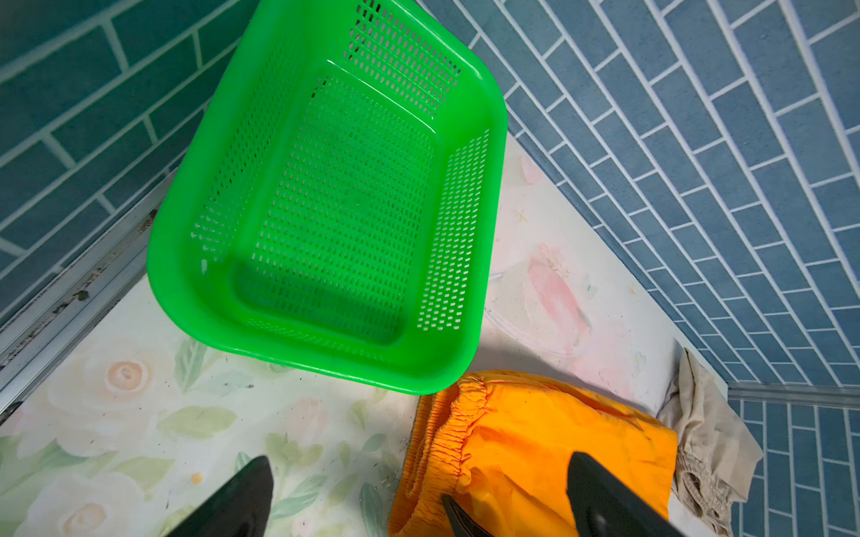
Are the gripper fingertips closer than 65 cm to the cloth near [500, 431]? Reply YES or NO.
YES
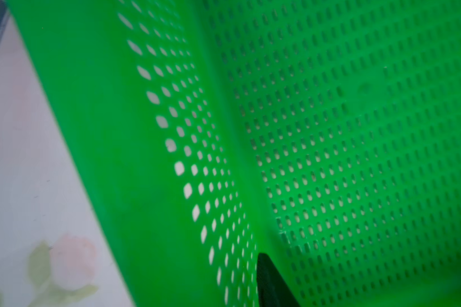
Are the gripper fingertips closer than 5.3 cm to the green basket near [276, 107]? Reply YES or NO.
NO
